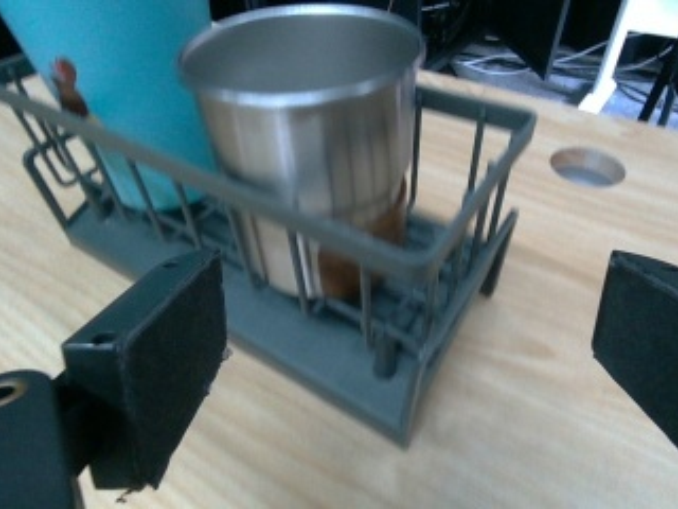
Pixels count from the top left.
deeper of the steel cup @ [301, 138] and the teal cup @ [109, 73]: the teal cup
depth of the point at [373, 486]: 17.3 cm
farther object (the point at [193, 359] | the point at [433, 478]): the point at [433, 478]
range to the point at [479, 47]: 199.3 cm
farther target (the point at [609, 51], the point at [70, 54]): the point at [609, 51]
